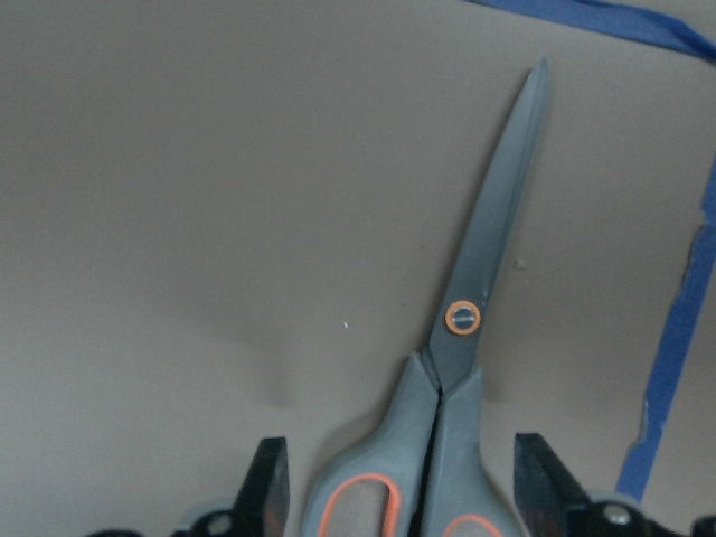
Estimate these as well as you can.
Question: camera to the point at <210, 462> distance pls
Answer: 6.9 inches

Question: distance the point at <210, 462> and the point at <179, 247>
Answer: 2.9 inches

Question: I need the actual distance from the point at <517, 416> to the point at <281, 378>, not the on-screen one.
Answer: 3.1 inches

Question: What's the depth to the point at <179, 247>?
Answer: 6.6 inches

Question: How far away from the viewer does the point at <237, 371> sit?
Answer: 6.7 inches

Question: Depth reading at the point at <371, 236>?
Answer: 6.6 inches

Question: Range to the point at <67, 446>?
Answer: 6.8 inches

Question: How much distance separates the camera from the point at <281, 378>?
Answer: 6.8 inches

